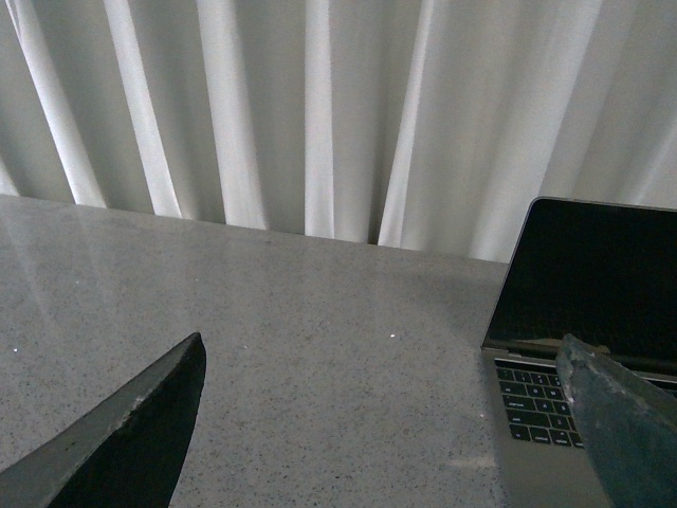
The spot at [535, 436] lies at roughly 40 cm from the camera.
The laptop at [577, 307] lies at roughly 44 cm from the camera.
The spot at [72, 306] lies at roughly 54 cm from the camera.
The spot at [114, 79] lies at roughly 66 cm from the camera.
The spot at [186, 197] lies at roughly 74 cm from the camera.
